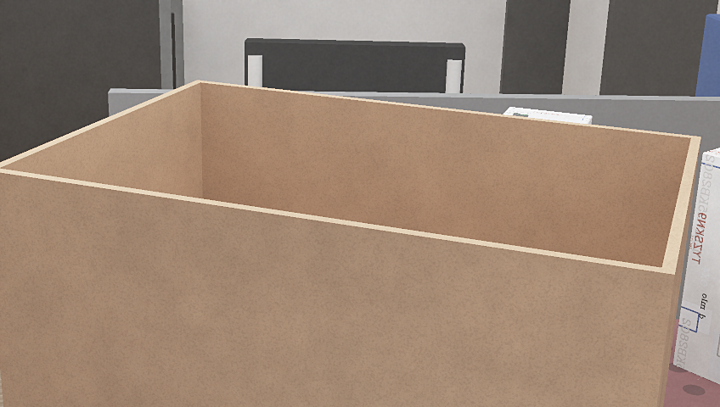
> Tell me how far into the scene pixel column 424, row 98 sits, measured from the camera. (in inches) Leave out the unit.
47.2
> How far into the scene is pixel column 43, row 379, counting from the camera? (in inches) Leave out the unit.
25.2
> does pixel column 582, row 139 sit closer to the lens than pixel column 86, row 400 does
Reply YES or NO.
NO
